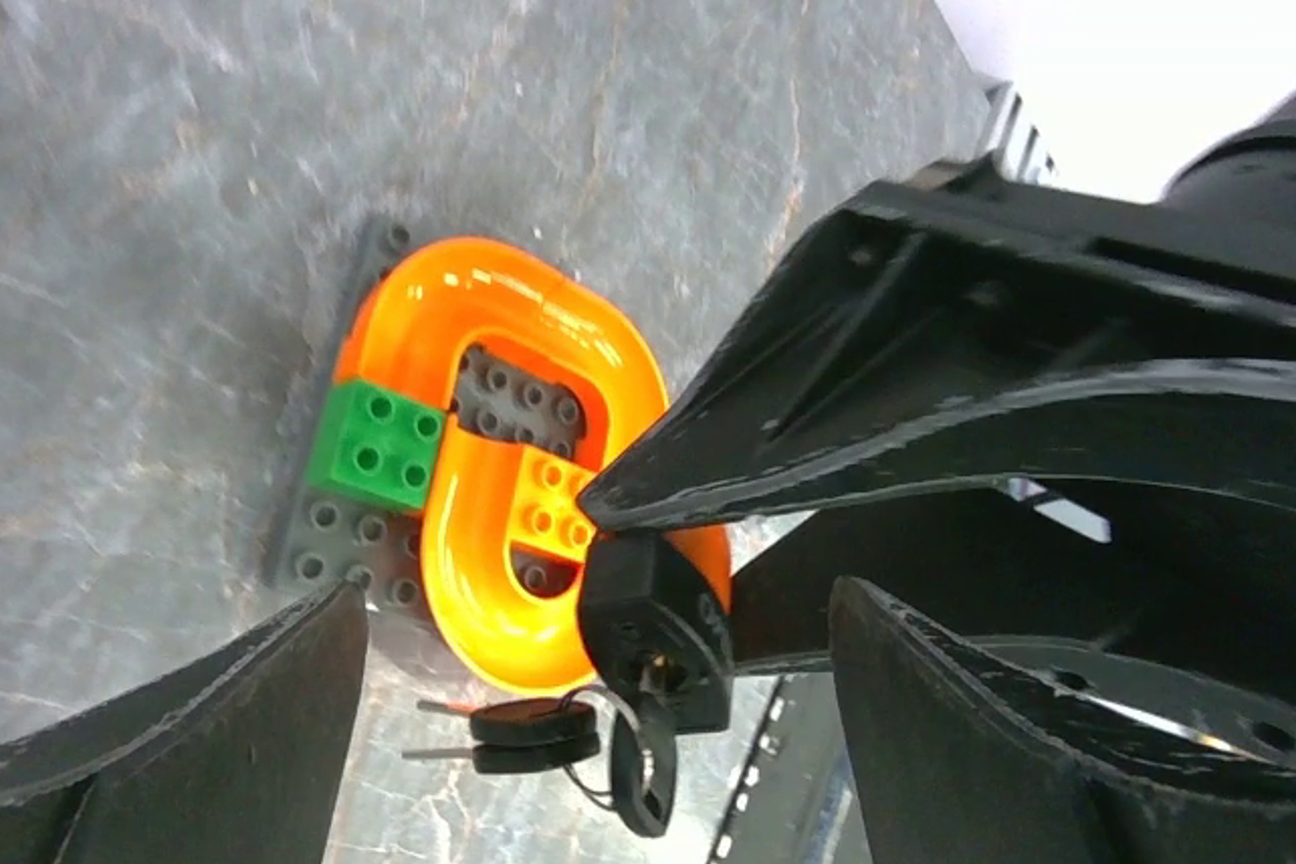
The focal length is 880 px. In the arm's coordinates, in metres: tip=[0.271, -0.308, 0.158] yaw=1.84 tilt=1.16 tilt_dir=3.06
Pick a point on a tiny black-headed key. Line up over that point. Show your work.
Tiny black-headed key: pixel (527, 721)
Spot straight below the gripper: (574, 596)
Gap right in the image ≈ -0.001 m
Gap up in the image ≈ -0.023 m
Image right, in the arm's axes = (cos(yaw), sin(yaw)) = (cos(1.84), sin(1.84)) = (-0.266, 0.964)
Image up, in the arm's axes = (-sin(yaw), cos(yaw)) = (-0.964, -0.266)
Move = gap right × image right + gap up × image up = -0.001 × (-0.266, 0.964) + (-0.023) × (-0.964, -0.266) = (0.022, 0.005) m
New position = tip + move = (0.271, -0.308) + (0.022, 0.005) = (0.293, -0.303) m
Length of the move = √(0.022² + 0.005²) = 0.023 m
Lined up already (within 0.02 m)? 0.023 ≥ 0.02, so no
